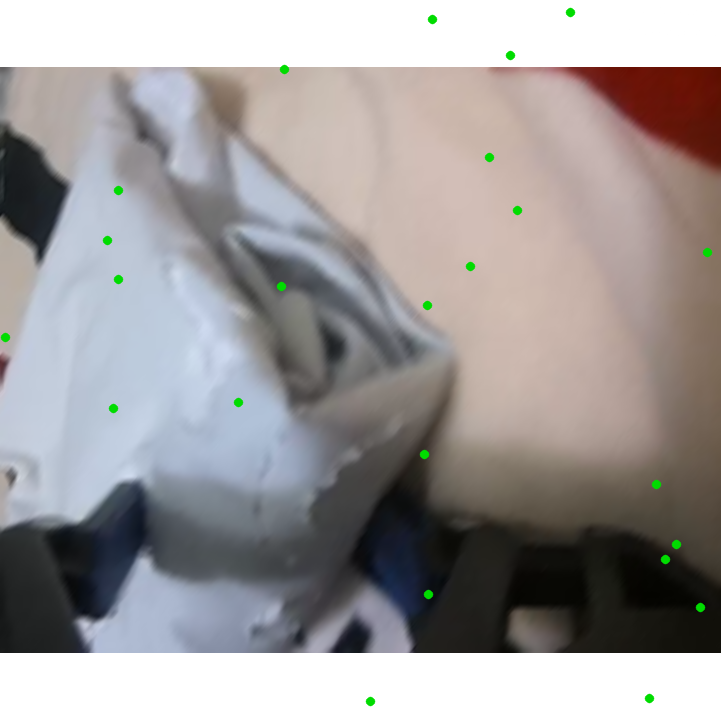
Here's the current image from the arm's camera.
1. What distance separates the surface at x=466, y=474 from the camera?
The depth is 0.134 metres.
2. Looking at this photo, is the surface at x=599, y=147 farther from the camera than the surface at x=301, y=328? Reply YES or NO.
NO
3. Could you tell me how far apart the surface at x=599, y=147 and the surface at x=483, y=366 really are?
Just about 0.050 metres.
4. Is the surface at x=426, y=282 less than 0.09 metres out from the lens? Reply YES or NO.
NO
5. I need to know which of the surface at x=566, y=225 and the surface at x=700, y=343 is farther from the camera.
The surface at x=566, y=225 is more distant.
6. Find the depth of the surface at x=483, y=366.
That's 0.134 metres.
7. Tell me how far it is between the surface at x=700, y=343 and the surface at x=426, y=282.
Approximately 0.067 metres.
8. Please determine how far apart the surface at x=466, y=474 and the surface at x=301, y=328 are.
It comes to 0.047 metres.
